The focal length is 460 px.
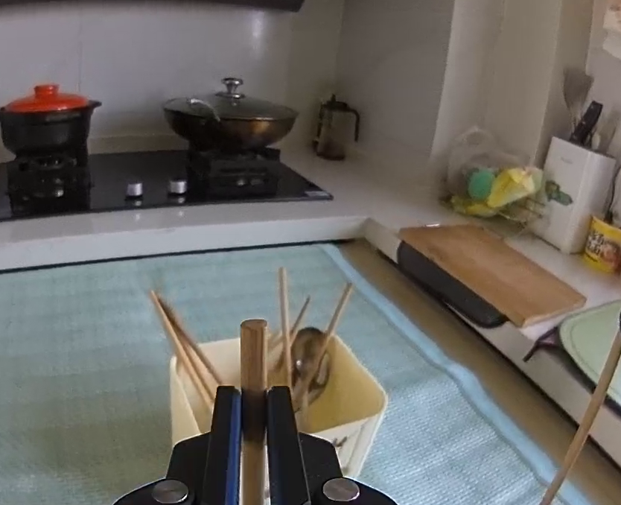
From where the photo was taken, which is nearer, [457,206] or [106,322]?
[106,322]

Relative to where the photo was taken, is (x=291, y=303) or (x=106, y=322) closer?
(x=106, y=322)

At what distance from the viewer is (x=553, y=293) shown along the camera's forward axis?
2.338 feet

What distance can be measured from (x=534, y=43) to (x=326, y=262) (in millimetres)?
755

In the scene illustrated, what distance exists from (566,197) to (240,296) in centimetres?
77.8

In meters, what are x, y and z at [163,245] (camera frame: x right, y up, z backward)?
(-0.253, 0.014, -0.768)

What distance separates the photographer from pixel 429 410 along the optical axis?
1.768 feet

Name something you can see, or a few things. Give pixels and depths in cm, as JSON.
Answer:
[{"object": "cream holder box", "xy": [331, 413], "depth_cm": 42.3}, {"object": "metal spoon", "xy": [305, 357], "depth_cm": 43.5}, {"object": "teal woven mat", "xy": [15, 424], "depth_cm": 39.6}]

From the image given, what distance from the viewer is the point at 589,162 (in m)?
0.889

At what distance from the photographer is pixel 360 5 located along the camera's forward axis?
4.089 feet

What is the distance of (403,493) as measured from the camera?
0.416m

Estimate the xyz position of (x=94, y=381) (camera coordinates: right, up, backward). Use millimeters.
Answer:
(-251, -151, -484)

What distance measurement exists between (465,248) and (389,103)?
54.6 cm

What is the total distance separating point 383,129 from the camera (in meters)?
1.235

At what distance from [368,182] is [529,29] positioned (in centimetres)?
59.2

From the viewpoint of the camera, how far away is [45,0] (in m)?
0.870

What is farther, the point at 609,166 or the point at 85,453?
the point at 609,166

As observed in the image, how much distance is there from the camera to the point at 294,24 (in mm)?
1280
